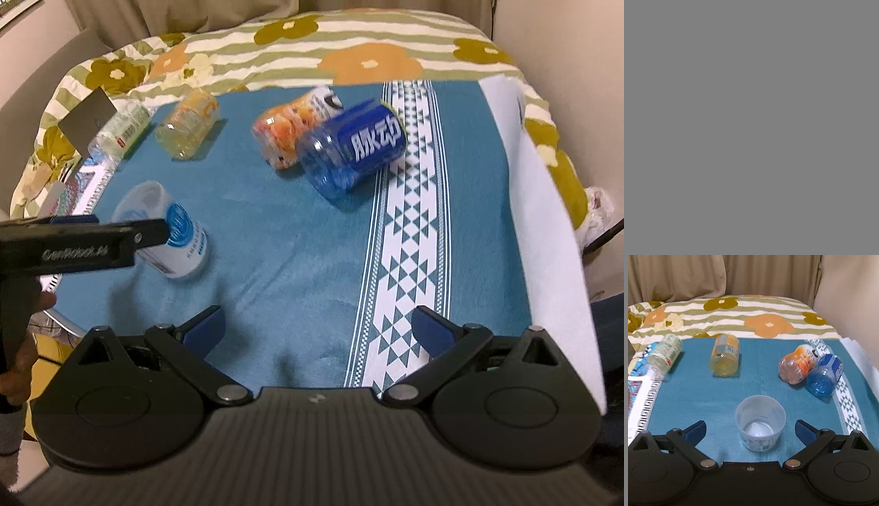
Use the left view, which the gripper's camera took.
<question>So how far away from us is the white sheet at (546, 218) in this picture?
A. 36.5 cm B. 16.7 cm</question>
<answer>B</answer>
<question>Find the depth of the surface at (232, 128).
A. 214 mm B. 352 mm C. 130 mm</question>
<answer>B</answer>
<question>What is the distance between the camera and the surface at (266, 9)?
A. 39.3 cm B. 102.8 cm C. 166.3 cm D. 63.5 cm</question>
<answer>B</answer>
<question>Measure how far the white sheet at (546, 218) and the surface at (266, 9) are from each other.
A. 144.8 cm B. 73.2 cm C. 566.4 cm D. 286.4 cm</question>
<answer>A</answer>
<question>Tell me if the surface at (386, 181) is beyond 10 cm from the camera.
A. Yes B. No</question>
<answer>A</answer>
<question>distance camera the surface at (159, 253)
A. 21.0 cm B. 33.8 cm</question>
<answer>A</answer>
